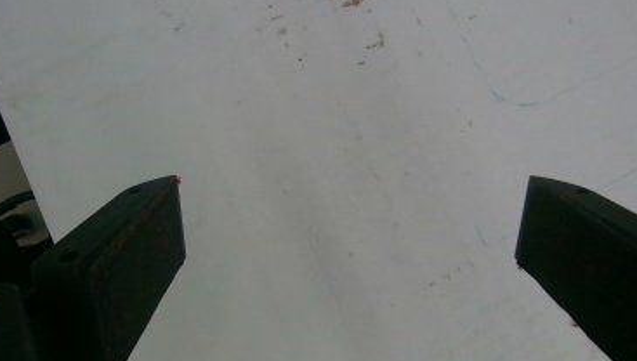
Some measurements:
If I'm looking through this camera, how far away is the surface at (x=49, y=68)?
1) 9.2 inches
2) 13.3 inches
1) 9.2 inches

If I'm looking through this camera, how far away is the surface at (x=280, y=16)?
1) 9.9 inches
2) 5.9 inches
1) 9.9 inches

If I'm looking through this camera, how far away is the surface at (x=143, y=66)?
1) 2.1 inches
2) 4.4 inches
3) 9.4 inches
3) 9.4 inches

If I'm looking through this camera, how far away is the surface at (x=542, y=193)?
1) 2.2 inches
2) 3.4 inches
2) 3.4 inches

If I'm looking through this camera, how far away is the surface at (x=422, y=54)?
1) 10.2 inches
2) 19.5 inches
1) 10.2 inches

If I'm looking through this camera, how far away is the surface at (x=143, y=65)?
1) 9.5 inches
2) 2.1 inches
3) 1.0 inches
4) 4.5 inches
1) 9.5 inches

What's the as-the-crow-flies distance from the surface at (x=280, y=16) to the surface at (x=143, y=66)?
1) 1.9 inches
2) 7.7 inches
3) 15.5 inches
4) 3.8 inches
4) 3.8 inches

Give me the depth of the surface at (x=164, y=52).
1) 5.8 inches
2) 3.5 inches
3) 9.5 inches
3) 9.5 inches

